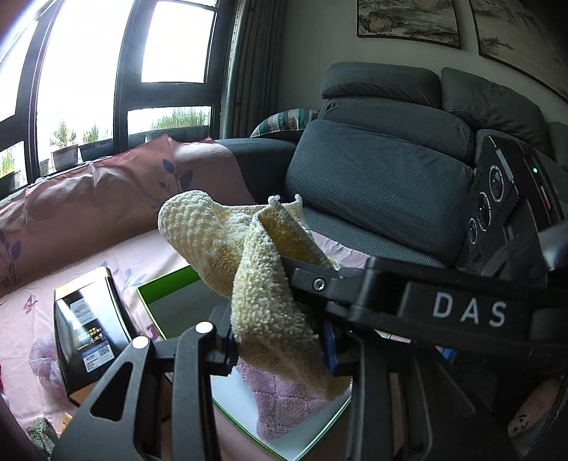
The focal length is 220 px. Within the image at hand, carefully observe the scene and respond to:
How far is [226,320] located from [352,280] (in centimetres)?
5.6

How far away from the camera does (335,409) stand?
0.171 metres

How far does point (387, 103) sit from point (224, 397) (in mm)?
1011

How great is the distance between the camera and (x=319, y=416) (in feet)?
0.532

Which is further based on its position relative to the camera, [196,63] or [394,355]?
[196,63]

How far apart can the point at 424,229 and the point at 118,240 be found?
84.1 cm

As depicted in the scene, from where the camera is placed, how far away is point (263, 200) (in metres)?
0.790

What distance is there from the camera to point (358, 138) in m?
0.710

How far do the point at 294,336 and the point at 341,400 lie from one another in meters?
0.190

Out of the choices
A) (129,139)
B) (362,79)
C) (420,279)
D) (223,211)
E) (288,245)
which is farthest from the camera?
(129,139)

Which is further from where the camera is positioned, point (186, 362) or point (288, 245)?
point (288, 245)

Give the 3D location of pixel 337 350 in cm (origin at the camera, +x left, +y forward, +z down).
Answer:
(-2.0, 7.0, 4.5)

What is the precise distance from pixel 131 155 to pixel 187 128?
89.9 centimetres

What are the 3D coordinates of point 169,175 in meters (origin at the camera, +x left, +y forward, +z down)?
(0.322, 0.543, -0.155)

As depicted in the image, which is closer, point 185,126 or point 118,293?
point 118,293

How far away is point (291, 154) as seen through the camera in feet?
2.925

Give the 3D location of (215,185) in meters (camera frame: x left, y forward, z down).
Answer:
(0.214, 0.649, -0.141)

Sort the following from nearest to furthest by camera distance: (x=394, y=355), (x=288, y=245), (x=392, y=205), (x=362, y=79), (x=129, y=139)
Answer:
(x=394, y=355) → (x=288, y=245) → (x=392, y=205) → (x=362, y=79) → (x=129, y=139)

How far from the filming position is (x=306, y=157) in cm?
79.0

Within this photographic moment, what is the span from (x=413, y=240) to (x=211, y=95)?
1410 millimetres

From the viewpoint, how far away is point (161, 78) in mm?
894

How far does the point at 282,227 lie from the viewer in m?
0.117

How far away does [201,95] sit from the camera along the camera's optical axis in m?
1.140
